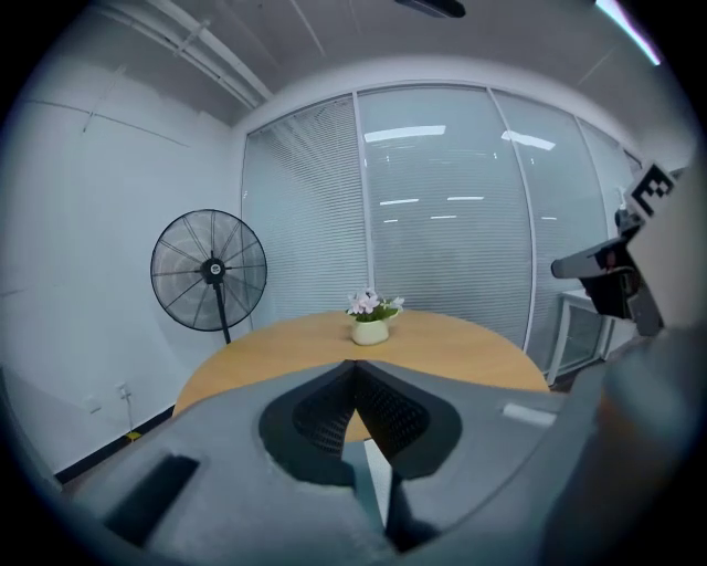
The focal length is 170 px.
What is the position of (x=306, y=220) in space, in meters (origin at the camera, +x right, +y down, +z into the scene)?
(-0.323, -0.400, 1.068)

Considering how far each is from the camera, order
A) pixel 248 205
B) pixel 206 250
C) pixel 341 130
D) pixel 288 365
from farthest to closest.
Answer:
1. pixel 248 205
2. pixel 341 130
3. pixel 206 250
4. pixel 288 365

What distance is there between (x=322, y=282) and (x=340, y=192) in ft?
1.96

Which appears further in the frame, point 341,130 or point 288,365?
point 341,130

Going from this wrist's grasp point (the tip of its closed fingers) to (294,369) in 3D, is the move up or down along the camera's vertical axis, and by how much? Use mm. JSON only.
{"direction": "down", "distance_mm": 184}

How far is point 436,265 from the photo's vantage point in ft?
3.02

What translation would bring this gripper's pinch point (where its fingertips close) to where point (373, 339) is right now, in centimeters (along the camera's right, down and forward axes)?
(5.6, 14.2, 40.8)

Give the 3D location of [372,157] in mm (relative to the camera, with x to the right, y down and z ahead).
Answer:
(119, -783, 924)

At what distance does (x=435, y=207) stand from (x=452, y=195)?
13.4 cm

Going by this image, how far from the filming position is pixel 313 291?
1.11m

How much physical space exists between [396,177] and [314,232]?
0.63m

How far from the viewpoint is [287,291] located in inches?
45.58

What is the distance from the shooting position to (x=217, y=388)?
28.5cm

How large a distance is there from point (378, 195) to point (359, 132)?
0.50m

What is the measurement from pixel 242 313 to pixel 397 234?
114.9cm

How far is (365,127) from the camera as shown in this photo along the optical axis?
904 millimetres

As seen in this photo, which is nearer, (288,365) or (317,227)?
(288,365)

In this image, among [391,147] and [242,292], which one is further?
[242,292]

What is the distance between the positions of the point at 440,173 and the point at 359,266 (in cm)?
77.4

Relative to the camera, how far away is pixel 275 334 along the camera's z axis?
0.63 meters

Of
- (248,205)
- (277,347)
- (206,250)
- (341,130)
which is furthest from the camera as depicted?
(248,205)

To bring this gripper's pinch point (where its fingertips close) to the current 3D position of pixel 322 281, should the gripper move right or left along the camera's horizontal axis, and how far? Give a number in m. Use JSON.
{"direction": "left", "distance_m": 0.222}

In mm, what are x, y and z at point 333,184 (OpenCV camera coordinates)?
(-139, -628, 1001)

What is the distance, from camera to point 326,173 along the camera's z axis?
3.287 ft

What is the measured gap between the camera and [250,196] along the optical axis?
115.6 cm

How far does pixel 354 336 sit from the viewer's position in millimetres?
538

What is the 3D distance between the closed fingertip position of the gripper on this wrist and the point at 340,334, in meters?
0.53
